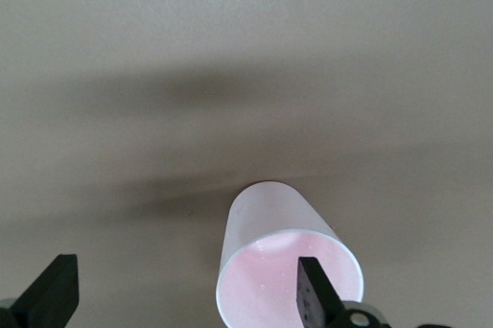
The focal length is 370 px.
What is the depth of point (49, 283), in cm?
12.5
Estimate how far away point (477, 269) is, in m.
0.286
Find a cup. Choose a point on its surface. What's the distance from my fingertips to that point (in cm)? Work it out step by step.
Where the fingertips would meet: pixel (189, 264), depth ≈ 16.4 cm
Cup: pixel (274, 229), depth ≈ 18.8 cm
Forward = object depth − fingertip depth = 18.8 − 16.4 = 2.4 cm
Right of the fingertips ≈ 4.2 cm
Down from the fingertips ≈ -0.9 cm
Total distance = √(forward² + right² + down²) = √(2.4² + 4.2² + (-0.9)²) = 4.9 cm
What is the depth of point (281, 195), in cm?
23.6
